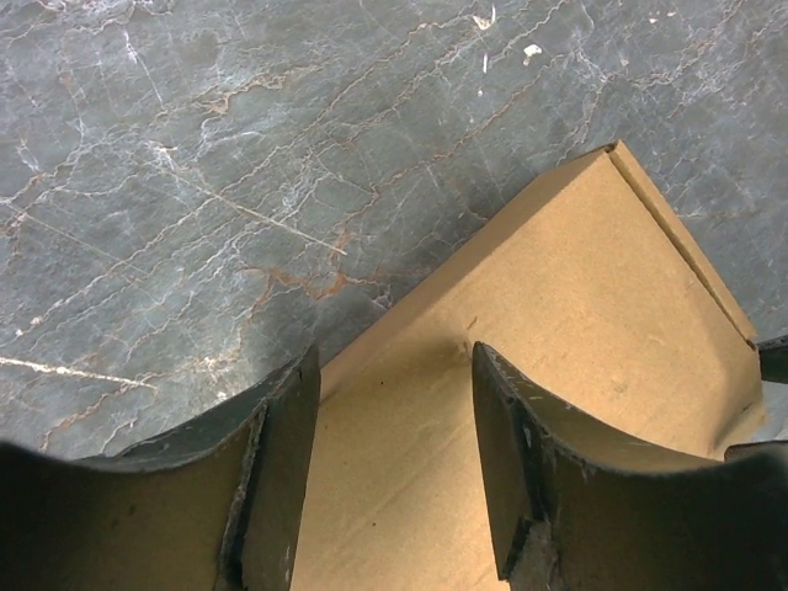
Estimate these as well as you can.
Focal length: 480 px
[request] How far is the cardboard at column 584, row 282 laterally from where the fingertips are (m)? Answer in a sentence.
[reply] Compared with the fingertips, the cardboard at column 584, row 282 sits off to the side by 0.063 m right.
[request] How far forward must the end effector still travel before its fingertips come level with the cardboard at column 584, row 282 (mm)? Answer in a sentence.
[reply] The forward offset of the cardboard at column 584, row 282 from the gripper's fingertips along the tool axis is 25 mm.
